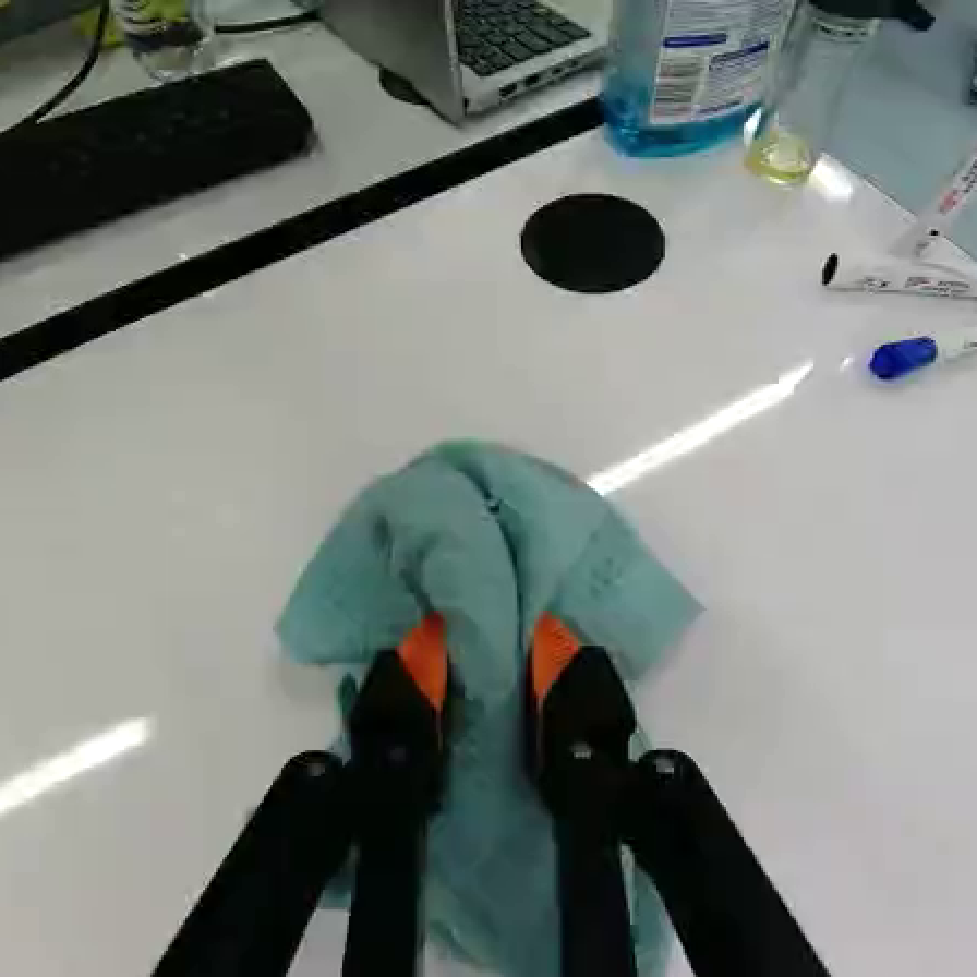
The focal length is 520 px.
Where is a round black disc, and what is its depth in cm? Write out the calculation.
Location: (592, 245)
Edge pixels: (522, 244), (664, 244)
Size in the image = 664 − 522 = 142 px
Actual size ≈ 8.9 cm
Depth = focal length × actual size ÷ size in the image = 520 × 8.9 ÷ 142 = 32.6 cm
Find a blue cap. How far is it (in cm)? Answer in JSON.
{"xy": [897, 358], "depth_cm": 26.8}
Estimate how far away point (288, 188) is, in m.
0.353
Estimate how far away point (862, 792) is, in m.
0.204
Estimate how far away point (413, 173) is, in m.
0.358
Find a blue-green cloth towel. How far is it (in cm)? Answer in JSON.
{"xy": [480, 535], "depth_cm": 15.5}
